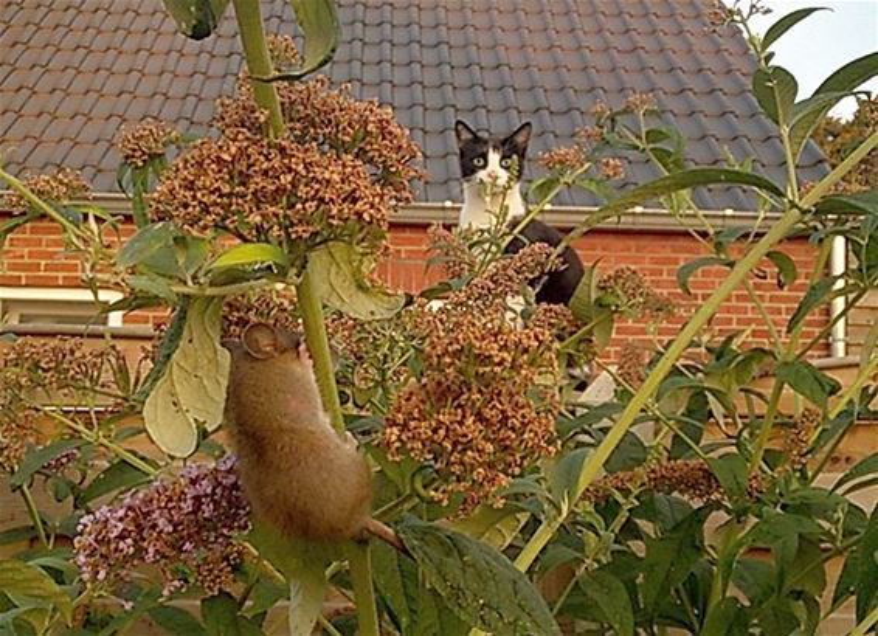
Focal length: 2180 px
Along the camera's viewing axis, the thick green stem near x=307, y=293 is 806 mm out.
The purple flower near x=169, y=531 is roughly 43 mm across.
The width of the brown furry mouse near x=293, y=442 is 38 mm.
